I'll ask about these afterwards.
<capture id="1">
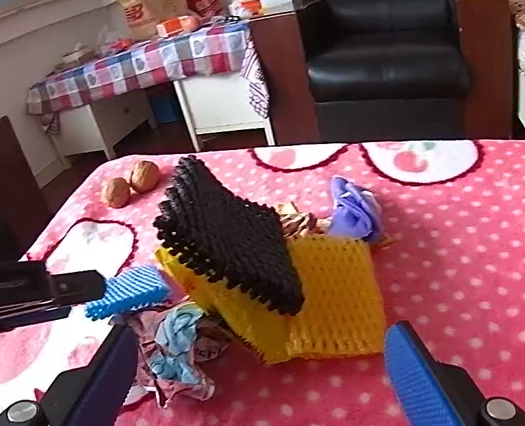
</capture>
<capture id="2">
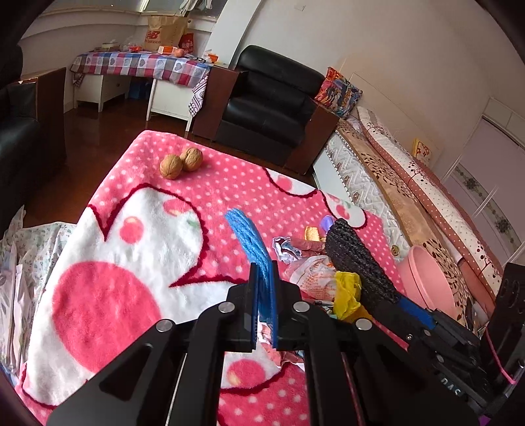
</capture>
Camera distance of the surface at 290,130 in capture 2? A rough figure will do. 1.3 meters.
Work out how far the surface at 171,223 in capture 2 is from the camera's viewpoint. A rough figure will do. 0.2 meters.
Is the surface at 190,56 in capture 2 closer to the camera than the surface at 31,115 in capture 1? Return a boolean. True
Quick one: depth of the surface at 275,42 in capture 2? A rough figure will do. 1.3 meters.
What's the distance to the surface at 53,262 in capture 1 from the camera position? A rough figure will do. 0.4 meters.
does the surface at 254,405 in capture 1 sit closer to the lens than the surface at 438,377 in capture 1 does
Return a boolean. False
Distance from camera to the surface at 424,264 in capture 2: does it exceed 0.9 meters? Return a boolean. False
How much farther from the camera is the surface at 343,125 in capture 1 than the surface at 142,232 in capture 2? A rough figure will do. 1.3 meters.
